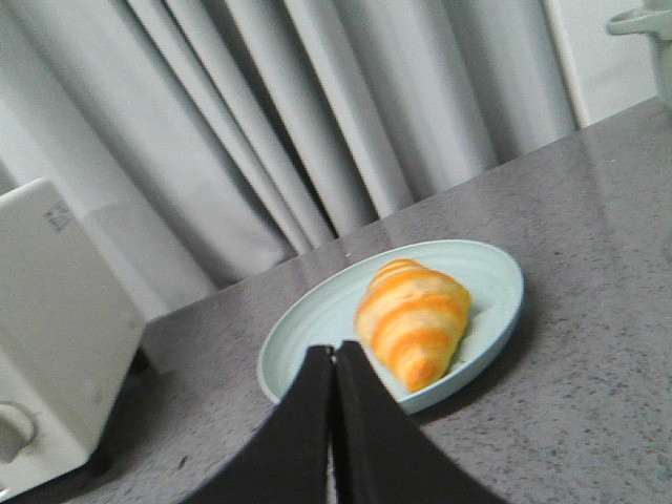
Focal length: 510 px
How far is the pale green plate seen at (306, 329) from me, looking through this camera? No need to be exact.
44 cm
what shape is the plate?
round with a raised rim
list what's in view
A croissant-like item on a plate, a speckled grey counter, a pale grey curtain, a white boxy object with a knob, part of a pale object at the upper right, and a dark gripper at the bottom.
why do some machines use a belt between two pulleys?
To transfer rotation from one shaft to another, often changing speed or torque along the way.
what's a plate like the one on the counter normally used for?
serving or holding food
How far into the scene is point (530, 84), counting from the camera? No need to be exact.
61 cm
